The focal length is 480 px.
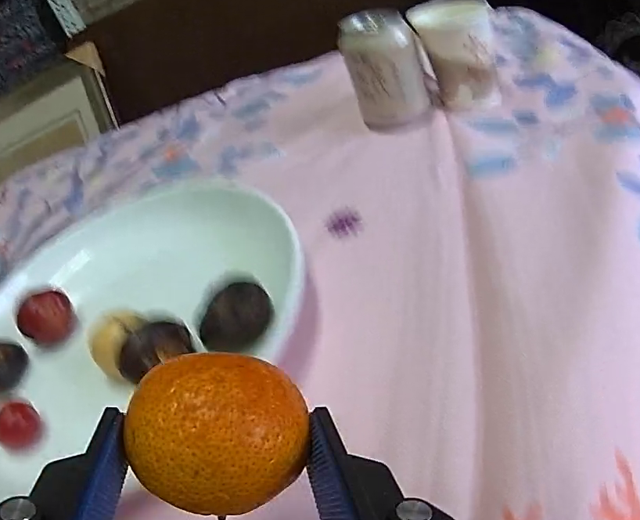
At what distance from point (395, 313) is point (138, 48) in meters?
1.110

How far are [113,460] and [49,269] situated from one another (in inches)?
11.79

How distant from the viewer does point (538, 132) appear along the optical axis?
32.6 cm

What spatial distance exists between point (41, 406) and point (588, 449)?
29.3 centimetres

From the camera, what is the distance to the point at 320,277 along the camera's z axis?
28.5 cm

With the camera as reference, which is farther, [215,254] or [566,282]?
[215,254]

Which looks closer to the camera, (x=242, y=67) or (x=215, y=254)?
(x=215, y=254)

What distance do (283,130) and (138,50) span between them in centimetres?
85.1

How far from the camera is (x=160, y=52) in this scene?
107.9 cm

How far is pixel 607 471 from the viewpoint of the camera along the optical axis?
14.6cm

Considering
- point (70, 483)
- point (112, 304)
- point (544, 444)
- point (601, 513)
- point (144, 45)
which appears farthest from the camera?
point (144, 45)

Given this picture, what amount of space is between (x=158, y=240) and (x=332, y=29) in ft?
2.940

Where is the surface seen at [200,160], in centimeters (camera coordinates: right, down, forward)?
(-11.4, -9.8, 45.4)

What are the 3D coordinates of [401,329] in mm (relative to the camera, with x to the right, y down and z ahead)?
(42, 34, 239)

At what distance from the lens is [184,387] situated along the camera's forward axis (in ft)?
0.338

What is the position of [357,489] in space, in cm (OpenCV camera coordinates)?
(0.9, 4.2, 8.3)

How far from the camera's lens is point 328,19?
103.4 cm

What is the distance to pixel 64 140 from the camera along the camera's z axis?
1.164m

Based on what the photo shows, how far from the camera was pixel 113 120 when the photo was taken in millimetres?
1139

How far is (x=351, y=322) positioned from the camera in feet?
0.827

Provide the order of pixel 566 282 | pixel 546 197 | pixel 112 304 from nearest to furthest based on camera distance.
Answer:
pixel 566 282 → pixel 546 197 → pixel 112 304

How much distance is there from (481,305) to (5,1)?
4.967 feet

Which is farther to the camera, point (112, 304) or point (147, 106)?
point (147, 106)
